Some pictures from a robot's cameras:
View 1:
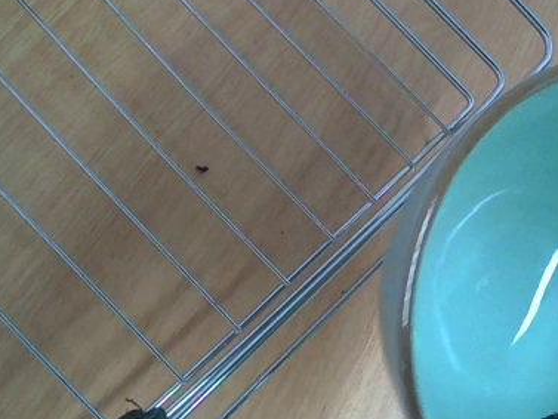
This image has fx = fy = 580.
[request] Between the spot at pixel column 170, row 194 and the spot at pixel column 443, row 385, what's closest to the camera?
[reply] the spot at pixel column 443, row 385
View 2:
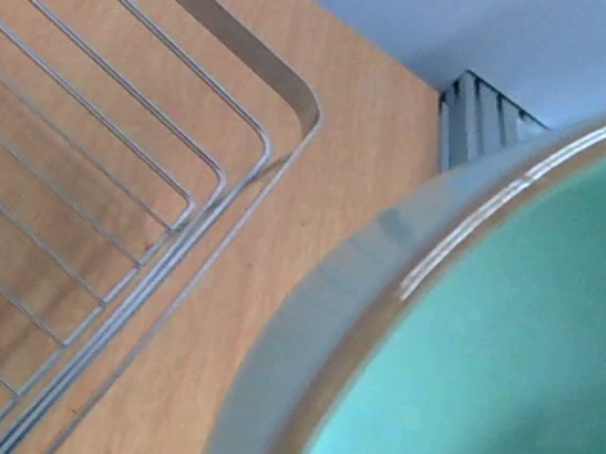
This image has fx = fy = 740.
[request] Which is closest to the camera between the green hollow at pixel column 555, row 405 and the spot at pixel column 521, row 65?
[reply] the green hollow at pixel column 555, row 405
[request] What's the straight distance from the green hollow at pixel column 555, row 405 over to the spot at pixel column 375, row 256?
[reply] 2.7 inches
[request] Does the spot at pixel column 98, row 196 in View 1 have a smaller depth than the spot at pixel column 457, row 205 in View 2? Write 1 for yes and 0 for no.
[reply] 0
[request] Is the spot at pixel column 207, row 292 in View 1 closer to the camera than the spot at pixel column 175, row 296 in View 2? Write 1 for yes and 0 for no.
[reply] 1
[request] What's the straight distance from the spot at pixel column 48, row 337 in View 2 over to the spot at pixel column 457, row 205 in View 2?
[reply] 10.9 inches
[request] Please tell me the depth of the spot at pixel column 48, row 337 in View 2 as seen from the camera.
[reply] 12.4 inches
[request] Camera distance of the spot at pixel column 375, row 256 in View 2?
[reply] 3.1 inches
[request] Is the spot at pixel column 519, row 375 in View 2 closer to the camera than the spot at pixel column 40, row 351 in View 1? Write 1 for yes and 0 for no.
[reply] 1
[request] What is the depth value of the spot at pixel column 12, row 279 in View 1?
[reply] 10.0 inches
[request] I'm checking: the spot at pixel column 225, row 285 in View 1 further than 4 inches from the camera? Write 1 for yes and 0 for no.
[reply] 1
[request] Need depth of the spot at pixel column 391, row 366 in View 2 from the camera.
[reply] 4.6 inches
